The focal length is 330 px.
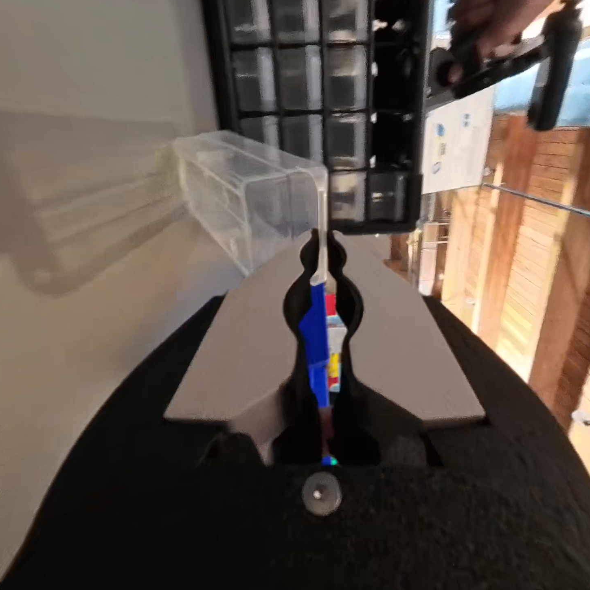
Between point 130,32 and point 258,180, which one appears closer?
point 258,180

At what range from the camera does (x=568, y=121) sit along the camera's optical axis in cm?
204.0

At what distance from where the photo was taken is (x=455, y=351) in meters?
0.076

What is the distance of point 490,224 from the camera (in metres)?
4.147

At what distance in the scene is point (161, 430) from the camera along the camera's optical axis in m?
0.068

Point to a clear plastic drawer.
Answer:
(249, 198)

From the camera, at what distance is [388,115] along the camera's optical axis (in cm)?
33.8

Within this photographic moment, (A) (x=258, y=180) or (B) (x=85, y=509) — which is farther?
(A) (x=258, y=180)

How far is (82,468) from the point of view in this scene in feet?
0.208

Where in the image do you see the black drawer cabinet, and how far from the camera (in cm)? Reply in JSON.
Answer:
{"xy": [317, 84], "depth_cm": 30.7}

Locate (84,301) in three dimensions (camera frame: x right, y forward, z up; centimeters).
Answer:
(-8.5, 14.6, -0.1)

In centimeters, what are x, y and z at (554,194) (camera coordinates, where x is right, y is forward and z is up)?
(298.5, 336.9, 116.6)

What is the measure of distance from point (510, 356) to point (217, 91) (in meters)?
5.444

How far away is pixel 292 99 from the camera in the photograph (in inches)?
12.61

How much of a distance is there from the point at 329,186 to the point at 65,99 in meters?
0.266

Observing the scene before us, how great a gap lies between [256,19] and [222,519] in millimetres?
371

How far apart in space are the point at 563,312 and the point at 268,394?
4.287 meters

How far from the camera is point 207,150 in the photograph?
0.201 metres

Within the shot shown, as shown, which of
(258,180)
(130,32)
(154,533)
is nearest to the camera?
(154,533)
